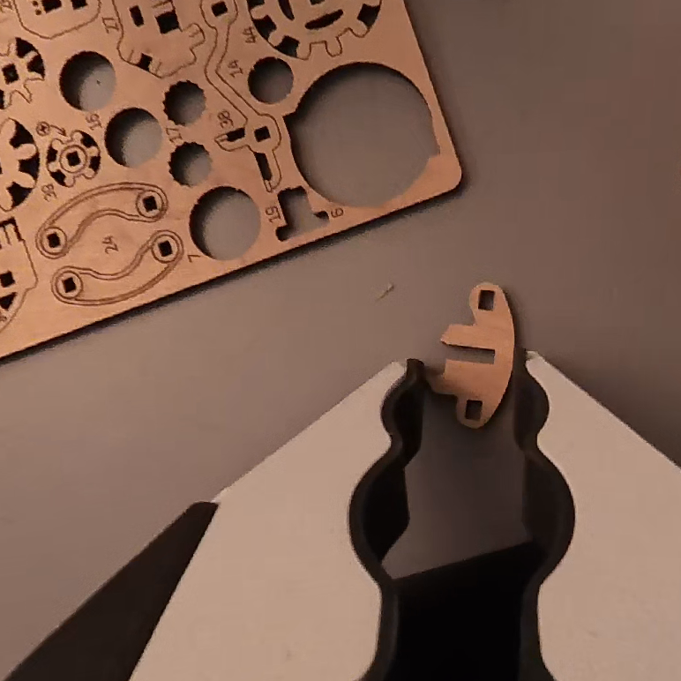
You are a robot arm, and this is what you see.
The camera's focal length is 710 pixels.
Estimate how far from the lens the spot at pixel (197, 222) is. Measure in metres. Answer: The camera is 0.17 m from the spot at pixel (197, 222).
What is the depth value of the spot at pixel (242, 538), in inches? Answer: Depth: 4 in.
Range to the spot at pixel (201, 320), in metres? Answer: Its depth is about 0.17 m.
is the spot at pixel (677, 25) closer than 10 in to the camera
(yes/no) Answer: yes
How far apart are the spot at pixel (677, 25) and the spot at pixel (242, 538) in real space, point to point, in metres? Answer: They're about 0.14 m apart.
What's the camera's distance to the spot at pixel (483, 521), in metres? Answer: Somewhere near 0.15 m.
